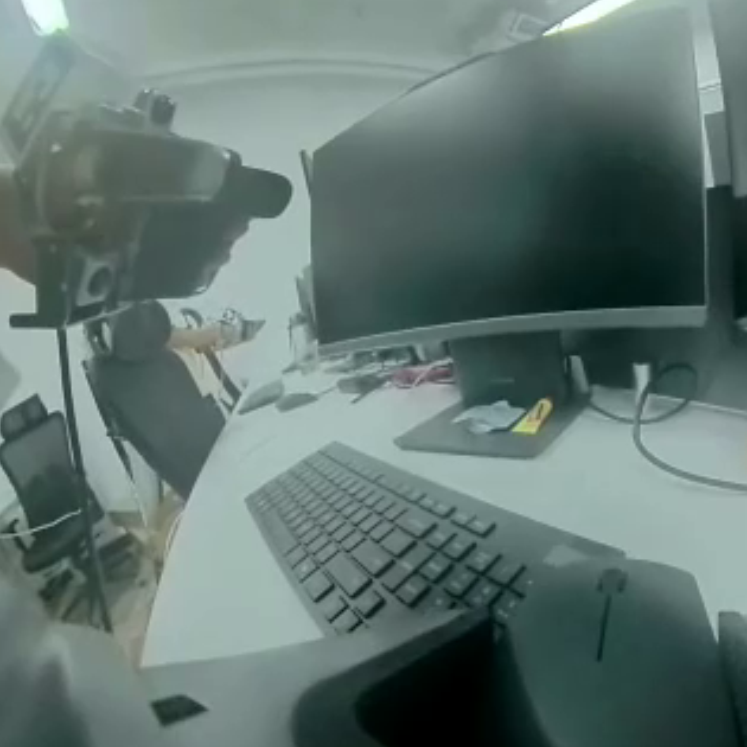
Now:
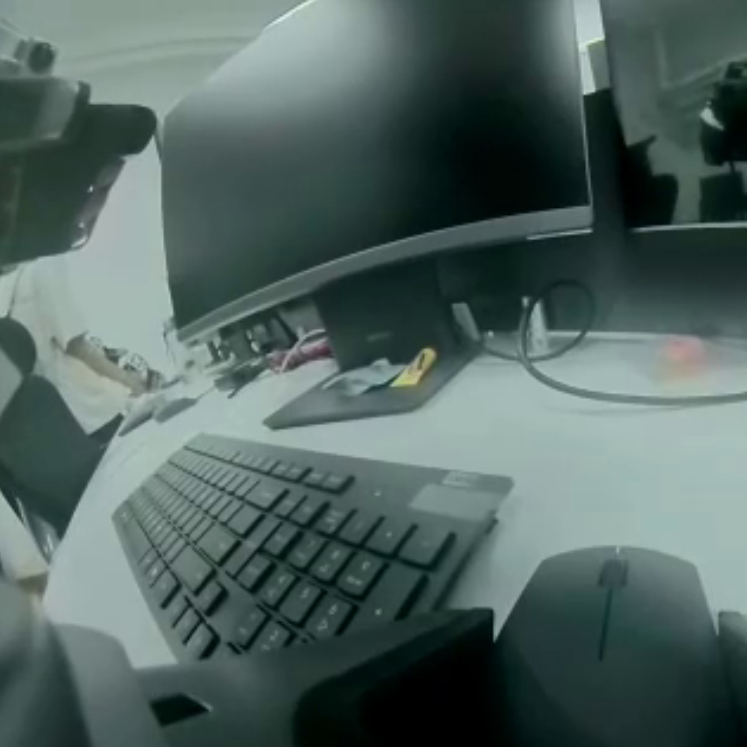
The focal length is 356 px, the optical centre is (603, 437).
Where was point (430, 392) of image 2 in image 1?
[546, 441]
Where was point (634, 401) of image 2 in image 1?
[724, 485]
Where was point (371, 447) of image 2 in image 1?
[499, 494]
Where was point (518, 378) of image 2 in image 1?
[625, 444]
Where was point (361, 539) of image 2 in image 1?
[507, 581]
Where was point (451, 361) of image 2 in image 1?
[565, 412]
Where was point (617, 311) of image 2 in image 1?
[718, 386]
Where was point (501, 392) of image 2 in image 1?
[609, 457]
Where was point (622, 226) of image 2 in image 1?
[730, 318]
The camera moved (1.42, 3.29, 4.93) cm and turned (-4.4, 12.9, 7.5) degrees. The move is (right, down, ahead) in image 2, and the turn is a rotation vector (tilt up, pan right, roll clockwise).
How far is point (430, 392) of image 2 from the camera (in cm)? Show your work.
In image 1: (546, 441)
Lens distortion: too large to triangulate
Estimated depth ≈ 31.0 cm
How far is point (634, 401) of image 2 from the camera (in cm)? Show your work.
In image 1: (724, 485)
Lens distortion: small
With the camera's turn undone = (724, 485) rotated by (4.4, -12.9, -7.5) degrees = (642, 445)
Parallax in y = 445 − 401 = 44 px
Pixels from centre = 445 − 437 = 8 px
Depth = (focal length × move down − pixels from centre × move ahead) ÷ parallax = (356 × 3.29 − 8 × 4.93) ÷ 44 = (1171.24 − 39.44) ÷ 44 = 1131.8 ÷ 44 = 25.7 cm
